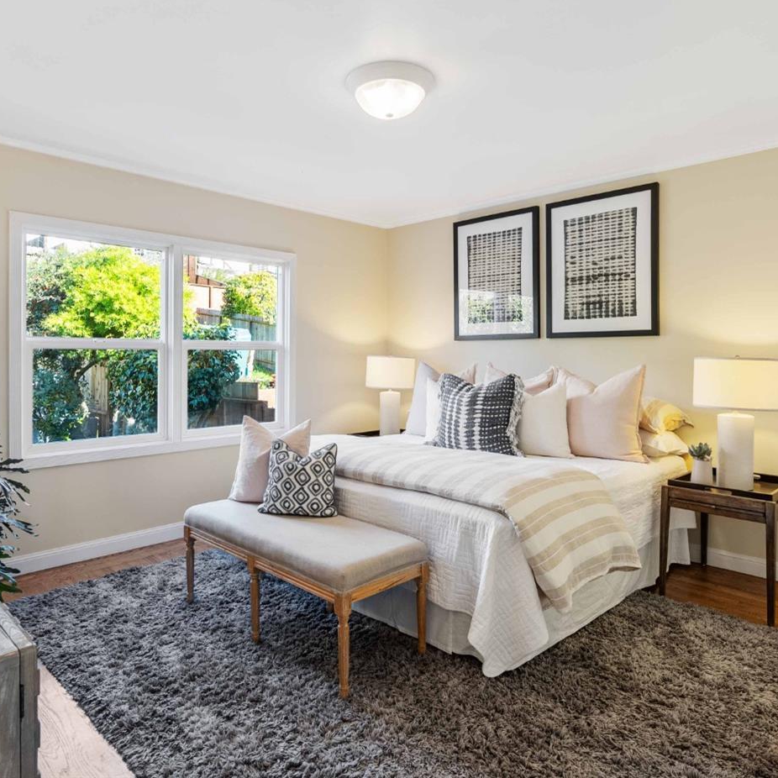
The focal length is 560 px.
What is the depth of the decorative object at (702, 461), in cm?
292.3
